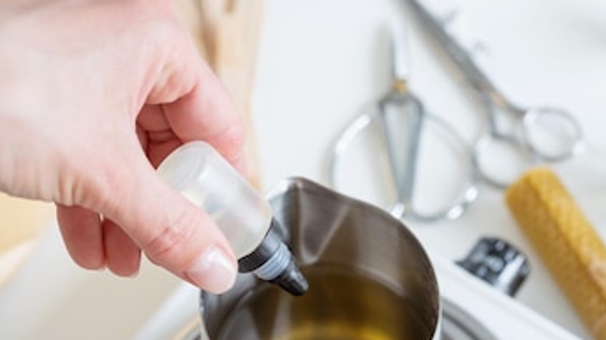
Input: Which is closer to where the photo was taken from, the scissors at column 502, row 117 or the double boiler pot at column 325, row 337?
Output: double boiler pot
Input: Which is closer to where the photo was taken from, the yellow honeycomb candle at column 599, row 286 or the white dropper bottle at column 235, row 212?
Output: white dropper bottle
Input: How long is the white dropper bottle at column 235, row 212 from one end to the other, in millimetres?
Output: 67
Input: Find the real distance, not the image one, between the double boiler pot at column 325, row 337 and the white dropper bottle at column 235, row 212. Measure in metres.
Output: 0.097
